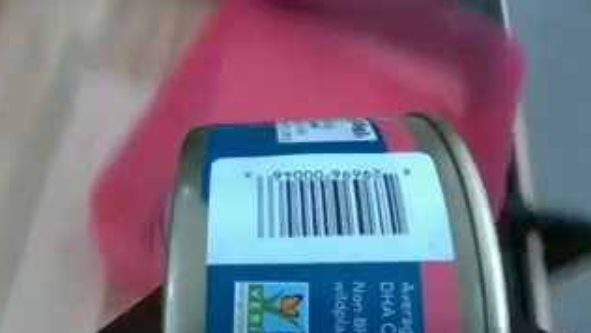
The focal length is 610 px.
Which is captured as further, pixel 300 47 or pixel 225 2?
pixel 300 47

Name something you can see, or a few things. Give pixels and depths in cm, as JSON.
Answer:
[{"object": "food can", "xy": [331, 330], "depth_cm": 7.6}]

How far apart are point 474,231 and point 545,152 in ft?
6.040

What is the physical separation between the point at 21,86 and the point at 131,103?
0.063 metres

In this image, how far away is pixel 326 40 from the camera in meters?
0.447

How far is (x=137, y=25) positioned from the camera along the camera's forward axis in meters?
0.394

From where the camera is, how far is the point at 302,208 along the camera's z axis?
8.4 centimetres

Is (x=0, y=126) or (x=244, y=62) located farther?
(x=244, y=62)

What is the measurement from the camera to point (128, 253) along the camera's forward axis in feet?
0.929

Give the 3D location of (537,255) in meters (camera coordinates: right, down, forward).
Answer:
(0.147, 0.055, 0.380)

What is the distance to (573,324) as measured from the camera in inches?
59.05

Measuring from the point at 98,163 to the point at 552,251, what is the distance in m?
0.280

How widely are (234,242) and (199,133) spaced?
24 mm

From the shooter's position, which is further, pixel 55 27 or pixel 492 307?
pixel 55 27

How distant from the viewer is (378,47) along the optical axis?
45.6 cm

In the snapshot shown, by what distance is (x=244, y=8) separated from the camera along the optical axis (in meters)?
0.411

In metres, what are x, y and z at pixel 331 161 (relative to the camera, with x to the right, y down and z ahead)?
(0.005, -0.001, 0.090)

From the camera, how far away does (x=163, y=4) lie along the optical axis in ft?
1.351
